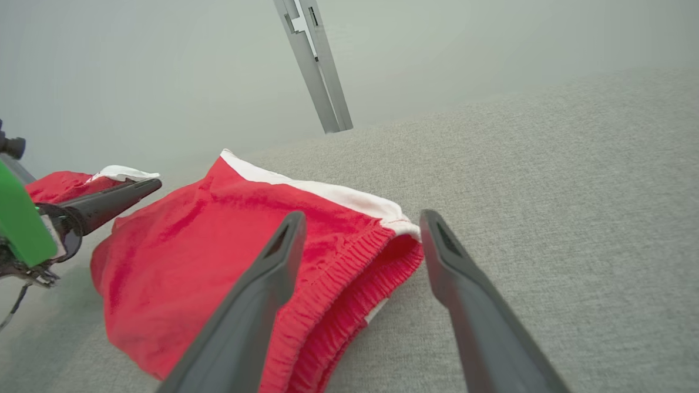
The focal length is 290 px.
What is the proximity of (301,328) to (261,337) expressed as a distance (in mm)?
53

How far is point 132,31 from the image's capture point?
24.02 inches

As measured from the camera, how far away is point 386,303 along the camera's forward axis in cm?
16.6

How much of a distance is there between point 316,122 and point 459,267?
67.3 centimetres

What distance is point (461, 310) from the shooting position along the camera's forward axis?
0.07m

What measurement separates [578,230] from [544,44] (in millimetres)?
555

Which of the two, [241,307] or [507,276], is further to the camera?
[507,276]

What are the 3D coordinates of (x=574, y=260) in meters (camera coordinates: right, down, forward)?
(0.124, 0.035, 0.155)

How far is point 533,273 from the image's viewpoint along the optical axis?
0.16 m

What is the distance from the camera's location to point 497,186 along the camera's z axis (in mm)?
214

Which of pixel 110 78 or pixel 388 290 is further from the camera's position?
pixel 110 78

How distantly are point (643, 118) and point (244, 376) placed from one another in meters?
0.34

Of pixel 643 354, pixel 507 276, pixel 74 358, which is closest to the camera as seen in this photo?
pixel 643 354

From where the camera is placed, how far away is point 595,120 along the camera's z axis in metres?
0.25

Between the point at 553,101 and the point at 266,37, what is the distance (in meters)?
0.55

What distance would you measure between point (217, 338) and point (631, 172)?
26.1cm

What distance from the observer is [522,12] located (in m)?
0.52

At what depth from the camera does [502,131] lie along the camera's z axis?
27.2cm

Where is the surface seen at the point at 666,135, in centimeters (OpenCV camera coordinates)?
(24.5, -4.8, 21.0)

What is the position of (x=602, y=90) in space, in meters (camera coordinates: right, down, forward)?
(0.267, -0.113, 0.293)

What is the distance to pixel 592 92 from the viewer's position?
0.958 ft

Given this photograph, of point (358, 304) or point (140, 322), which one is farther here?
point (140, 322)

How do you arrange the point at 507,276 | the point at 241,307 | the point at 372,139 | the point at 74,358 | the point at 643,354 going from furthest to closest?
the point at 372,139
the point at 74,358
the point at 507,276
the point at 643,354
the point at 241,307
